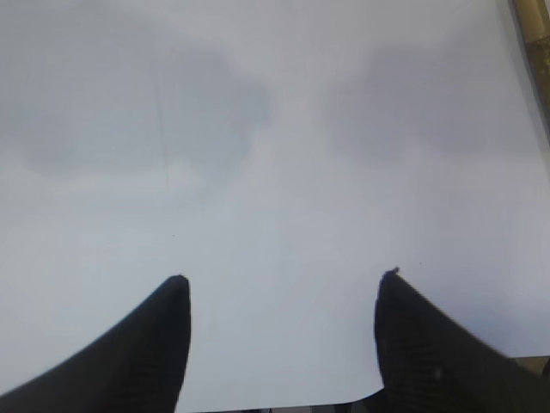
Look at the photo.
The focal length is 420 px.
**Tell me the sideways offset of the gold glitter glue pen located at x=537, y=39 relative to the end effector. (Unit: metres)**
Right 0.132m.

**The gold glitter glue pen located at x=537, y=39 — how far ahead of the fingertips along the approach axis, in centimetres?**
13.4cm.

